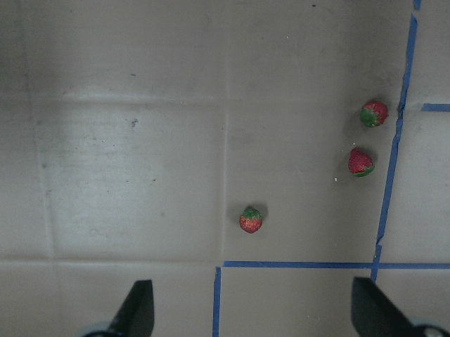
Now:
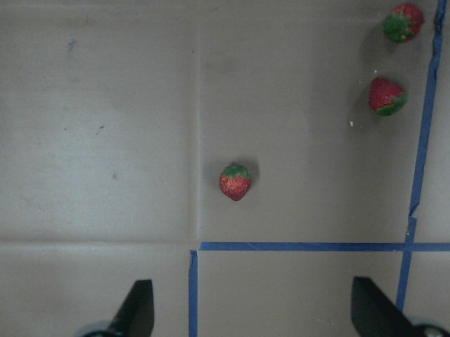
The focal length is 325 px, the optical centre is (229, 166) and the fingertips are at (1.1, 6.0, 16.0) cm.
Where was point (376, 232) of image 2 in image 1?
[352, 255]
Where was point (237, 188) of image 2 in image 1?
[252, 227]
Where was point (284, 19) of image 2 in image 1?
[289, 107]
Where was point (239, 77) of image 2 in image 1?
[255, 147]
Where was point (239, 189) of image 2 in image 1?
[254, 228]
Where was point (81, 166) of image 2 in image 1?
[137, 207]
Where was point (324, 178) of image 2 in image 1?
[315, 217]
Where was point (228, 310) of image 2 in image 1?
[242, 309]
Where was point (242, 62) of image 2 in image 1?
[257, 136]
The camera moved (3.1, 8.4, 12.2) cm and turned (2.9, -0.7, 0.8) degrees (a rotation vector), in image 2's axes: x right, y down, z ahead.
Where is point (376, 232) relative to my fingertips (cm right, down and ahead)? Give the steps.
Same point in image 1: (352, 255)
Lens distortion: small
Corrected for the turn = (352, 255) rotated by (-2.9, 0.7, -0.8) degrees = (360, 272)
Disparity in y = 272 − 232 = 40 px
Pixels from centre = 272 − 166 = 106 px
Depth = (focal length × move down − pixels from centre × move ahead) / disparity = (325 × 8.4 − 106 × 12.2) / 40 = (2730 − 1293.2) / 40 = 1436.8 / 40 = 35.9 cm
Right of the camera = (x − centre x) × depth / focal length = (376 − 229) × 35.9 / 325 = 16.2 cm
Down from the camera = (y − centre y) × depth / focal length = (232 − 166) × 35.9 / 325 = 7.3 cm
Offset = (right, down, depth) − fingertips = (16.2, 7.3, 35.9) − (1.1, 6.0, 16.0) = (15.1, 1.3, 19.9) cm
Between the fingers? no
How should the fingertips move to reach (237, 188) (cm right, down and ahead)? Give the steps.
Same point in image 1: (252, 227)
Lens distortion: small
Corrected for the turn = (252, 227) rotated by (-2.9, 0.7, -0.8) degrees = (257, 244)
Disparity in y = 244 − 188 = 56 px
Pixels from centre = 244 − 166 = 78 px
Depth = (focal length × move down − pixels from centre × move ahead) / disparity = (325 × 8.4 − 78 × 12.2) / 56 = (2730 − 951.6) / 56 = 1778.4 / 56 = 31.8 cm
Right of the camera = (x − centre x) × depth / focal length = (237 − 229) × 31.8 / 325 = 0.8 cm
Down from the camera = (y − centre y) × depth / focal length = (188 − 166) × 31.8 / 325 = 2.2 cm
Offset = (right, down, depth) − fingertips = (0.8, 2.2, 31.8) − (1.1, 6.0, 16.0) = (-0.3, -3.8, 15.8) cm
Between the fingers? no
